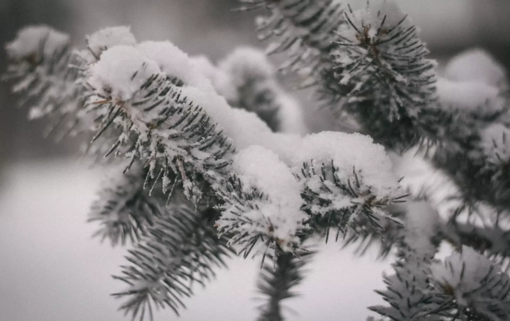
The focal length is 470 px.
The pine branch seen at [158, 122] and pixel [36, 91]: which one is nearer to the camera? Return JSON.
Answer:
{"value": "pine branch seen at [158, 122]"}
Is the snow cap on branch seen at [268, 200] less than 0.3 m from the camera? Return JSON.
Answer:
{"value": true}
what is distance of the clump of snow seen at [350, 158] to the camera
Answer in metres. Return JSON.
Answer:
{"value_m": 0.269}
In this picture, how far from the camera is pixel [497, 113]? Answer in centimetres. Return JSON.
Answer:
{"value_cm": 39.1}
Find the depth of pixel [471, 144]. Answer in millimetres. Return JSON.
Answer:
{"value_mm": 380}
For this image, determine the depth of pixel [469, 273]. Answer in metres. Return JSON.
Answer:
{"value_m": 0.273}
